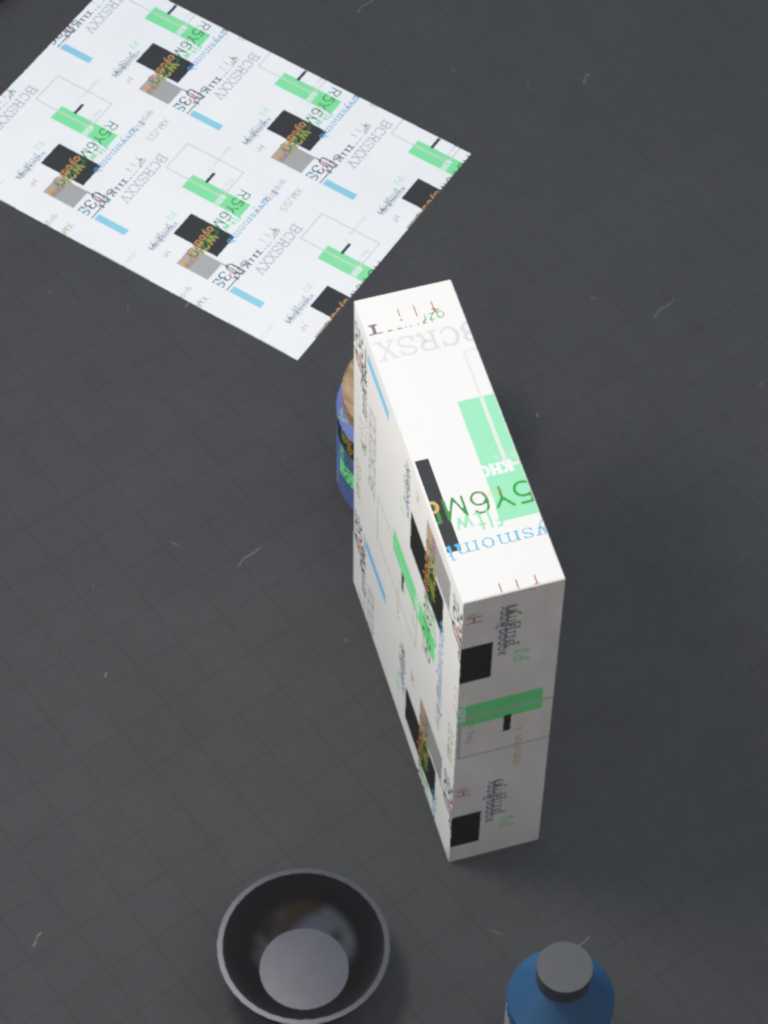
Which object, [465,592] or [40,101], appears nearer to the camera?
[465,592]

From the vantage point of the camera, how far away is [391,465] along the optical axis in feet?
5.778

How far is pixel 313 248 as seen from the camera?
7.017ft

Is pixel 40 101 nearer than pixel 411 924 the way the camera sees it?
No

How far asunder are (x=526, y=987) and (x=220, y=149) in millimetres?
704

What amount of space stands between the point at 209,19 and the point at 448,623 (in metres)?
0.701

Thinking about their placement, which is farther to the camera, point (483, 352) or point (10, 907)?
point (483, 352)

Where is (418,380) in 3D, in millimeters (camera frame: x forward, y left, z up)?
(1725, -19, 71)

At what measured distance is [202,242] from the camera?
2141mm

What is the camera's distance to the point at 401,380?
1.725 meters

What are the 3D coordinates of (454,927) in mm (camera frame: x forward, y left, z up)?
(1860, -41, -241)

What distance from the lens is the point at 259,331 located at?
210.0cm

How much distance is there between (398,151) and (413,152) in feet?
0.034

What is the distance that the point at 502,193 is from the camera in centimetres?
216.7

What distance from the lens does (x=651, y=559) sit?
200.4 cm

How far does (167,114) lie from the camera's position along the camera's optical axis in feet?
7.228

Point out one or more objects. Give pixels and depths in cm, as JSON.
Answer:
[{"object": "bottle", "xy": [560, 989], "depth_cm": 170.6}]

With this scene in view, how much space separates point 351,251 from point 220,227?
0.295ft
